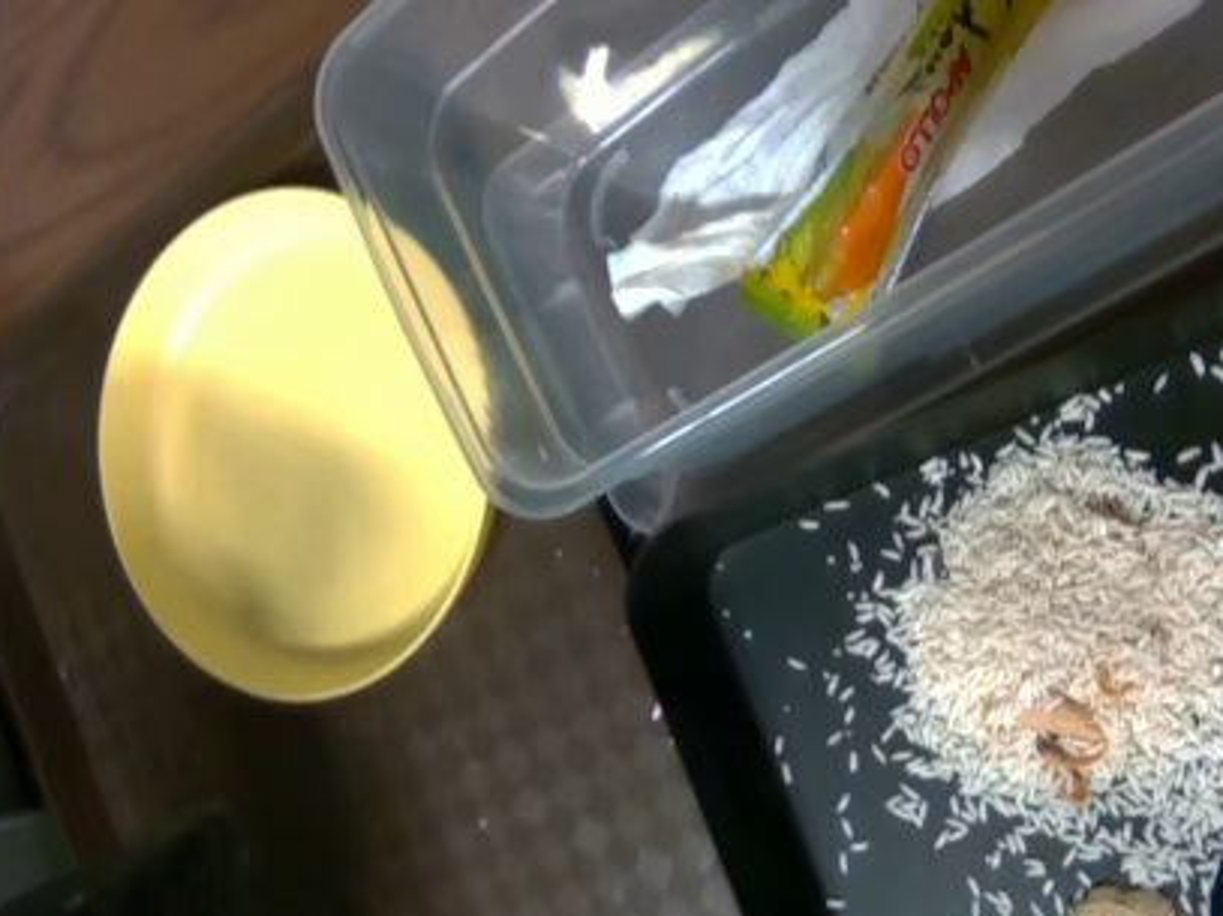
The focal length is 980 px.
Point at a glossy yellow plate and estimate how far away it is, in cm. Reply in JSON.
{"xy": [292, 497], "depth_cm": 37.3}
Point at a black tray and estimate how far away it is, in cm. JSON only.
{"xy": [734, 560], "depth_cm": 31.2}
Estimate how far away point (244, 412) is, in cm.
37.9
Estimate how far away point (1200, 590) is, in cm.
26.2
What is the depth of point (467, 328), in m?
0.245
